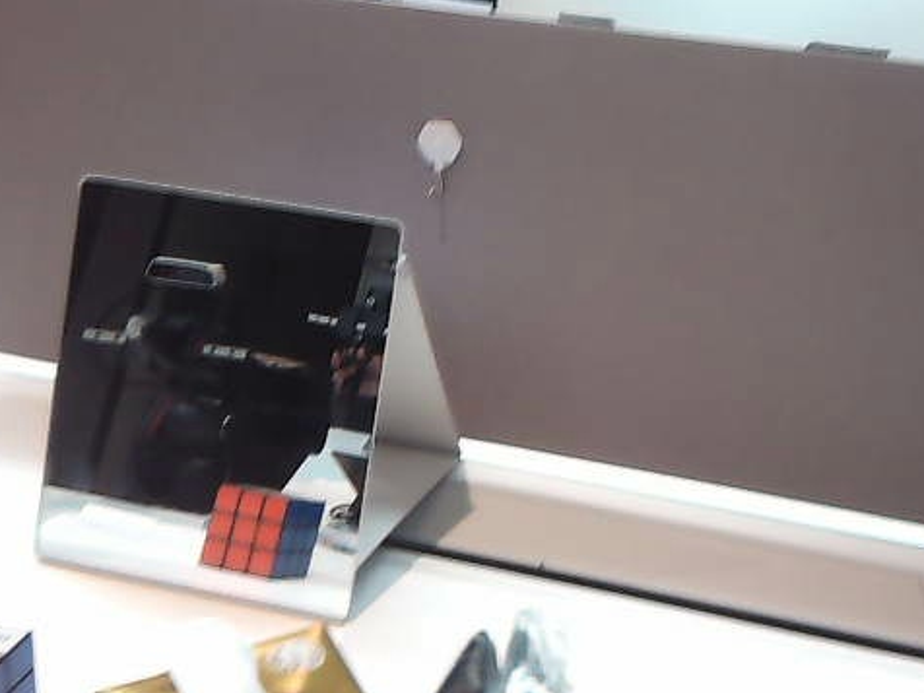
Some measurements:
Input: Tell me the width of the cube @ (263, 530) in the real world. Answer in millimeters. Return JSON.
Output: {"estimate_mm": 64}
